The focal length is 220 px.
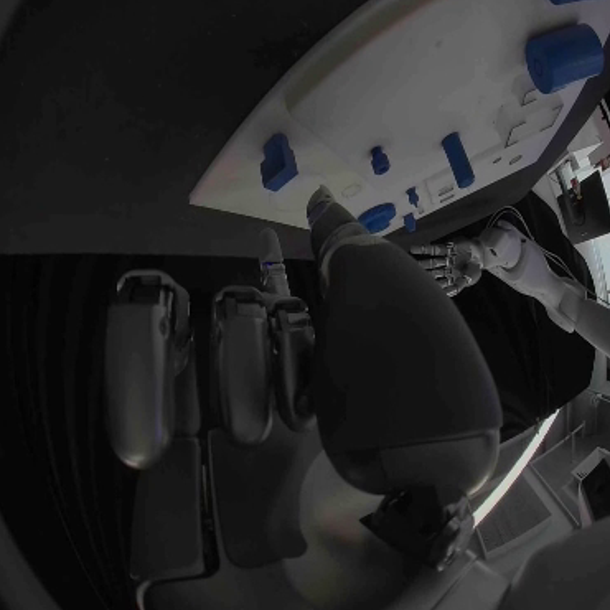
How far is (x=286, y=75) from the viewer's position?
9.2 centimetres

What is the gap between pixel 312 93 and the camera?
0.288ft

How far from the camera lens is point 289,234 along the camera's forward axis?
308 millimetres

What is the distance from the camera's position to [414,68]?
7.8 centimetres

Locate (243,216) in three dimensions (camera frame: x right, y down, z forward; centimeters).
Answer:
(-6.8, -7.5, 22.7)

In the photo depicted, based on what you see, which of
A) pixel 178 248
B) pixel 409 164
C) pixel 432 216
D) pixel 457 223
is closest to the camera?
pixel 409 164

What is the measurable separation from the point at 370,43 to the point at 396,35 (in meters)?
0.01

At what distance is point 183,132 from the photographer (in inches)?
4.27

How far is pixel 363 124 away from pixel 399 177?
3.72 inches

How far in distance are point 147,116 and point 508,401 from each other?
5.154ft

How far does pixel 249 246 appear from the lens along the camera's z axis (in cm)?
31.0

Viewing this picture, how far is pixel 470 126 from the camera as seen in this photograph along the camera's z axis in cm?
12.7

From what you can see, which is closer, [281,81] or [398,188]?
[281,81]

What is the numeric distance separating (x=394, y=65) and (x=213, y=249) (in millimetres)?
269

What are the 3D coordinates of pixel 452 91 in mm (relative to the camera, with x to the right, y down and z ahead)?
(94, -107, 93)

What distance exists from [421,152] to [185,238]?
25.4 cm

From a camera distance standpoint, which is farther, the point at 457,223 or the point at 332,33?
the point at 457,223

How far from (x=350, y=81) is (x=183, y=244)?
0.23 m

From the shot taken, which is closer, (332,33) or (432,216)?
(332,33)

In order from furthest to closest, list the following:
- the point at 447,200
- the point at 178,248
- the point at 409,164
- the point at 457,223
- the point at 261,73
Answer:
the point at 457,223 → the point at 447,200 → the point at 178,248 → the point at 409,164 → the point at 261,73

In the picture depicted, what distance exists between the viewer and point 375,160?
140mm

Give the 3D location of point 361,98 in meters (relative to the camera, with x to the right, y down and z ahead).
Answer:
(0.030, -0.089, 0.095)

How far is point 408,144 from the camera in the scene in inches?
5.55
